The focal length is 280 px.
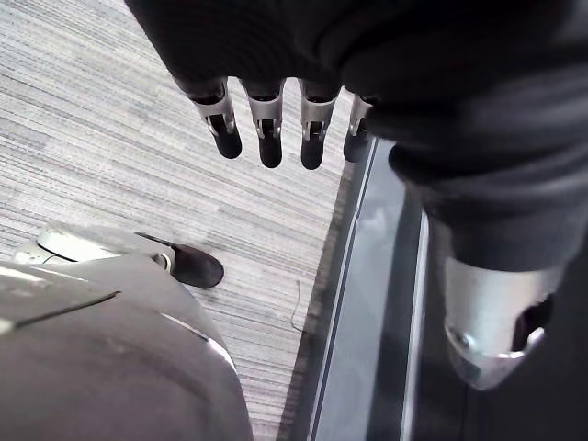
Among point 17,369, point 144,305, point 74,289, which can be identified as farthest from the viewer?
point 144,305

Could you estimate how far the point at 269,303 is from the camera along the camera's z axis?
1.970ft

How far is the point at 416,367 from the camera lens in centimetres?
53.9

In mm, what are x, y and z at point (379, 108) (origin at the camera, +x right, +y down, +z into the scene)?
(20, -31, 73)

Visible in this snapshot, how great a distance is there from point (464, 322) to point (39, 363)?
0.115 m

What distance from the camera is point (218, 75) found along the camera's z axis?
89 millimetres

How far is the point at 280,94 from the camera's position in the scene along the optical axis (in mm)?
155

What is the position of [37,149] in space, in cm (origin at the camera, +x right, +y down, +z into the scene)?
(-46.6, -13.9, 49.1)

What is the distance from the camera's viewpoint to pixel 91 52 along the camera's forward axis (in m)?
0.548

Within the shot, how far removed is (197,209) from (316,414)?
1.422 ft

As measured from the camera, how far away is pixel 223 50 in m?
0.074

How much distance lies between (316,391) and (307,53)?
0.506 metres

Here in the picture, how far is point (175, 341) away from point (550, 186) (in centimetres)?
14.5

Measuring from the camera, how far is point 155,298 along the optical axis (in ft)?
0.569

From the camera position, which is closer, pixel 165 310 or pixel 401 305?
pixel 165 310

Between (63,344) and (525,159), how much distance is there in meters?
0.130

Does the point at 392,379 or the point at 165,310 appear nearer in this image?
the point at 165,310

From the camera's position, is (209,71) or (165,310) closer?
(209,71)

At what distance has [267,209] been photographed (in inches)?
25.06

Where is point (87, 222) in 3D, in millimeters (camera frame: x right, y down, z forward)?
(-383, -10, 502)

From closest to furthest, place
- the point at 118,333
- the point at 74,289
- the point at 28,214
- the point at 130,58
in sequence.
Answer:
the point at 118,333 → the point at 74,289 → the point at 28,214 → the point at 130,58

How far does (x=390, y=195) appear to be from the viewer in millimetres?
610

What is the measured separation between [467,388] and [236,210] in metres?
0.598
